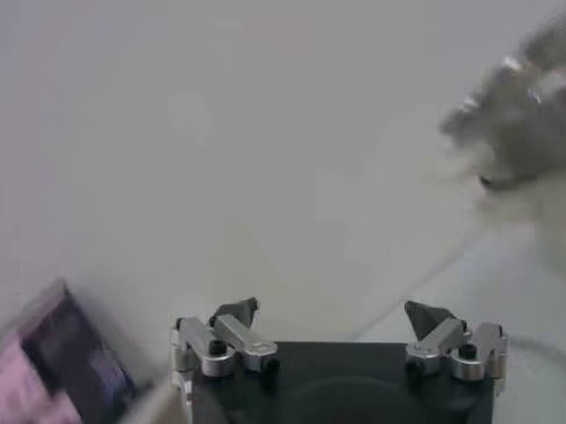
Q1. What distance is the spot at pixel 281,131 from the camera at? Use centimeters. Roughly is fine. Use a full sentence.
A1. The distance from the camera to the spot at pixel 281,131 is 70 centimeters.

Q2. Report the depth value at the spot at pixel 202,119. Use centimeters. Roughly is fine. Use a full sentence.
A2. The spot at pixel 202,119 appears at a camera distance of 72 centimeters.

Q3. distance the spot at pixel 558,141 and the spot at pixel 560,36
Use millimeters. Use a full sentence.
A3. Between the spot at pixel 558,141 and the spot at pixel 560,36, the distance is 237 millimeters.

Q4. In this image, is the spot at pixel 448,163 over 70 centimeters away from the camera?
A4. No

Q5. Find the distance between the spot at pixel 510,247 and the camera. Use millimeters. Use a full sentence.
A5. The depth of the spot at pixel 510,247 is 546 millimeters.

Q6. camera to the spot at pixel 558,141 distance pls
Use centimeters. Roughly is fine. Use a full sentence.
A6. The distance from the camera to the spot at pixel 558,141 is 26 centimeters.

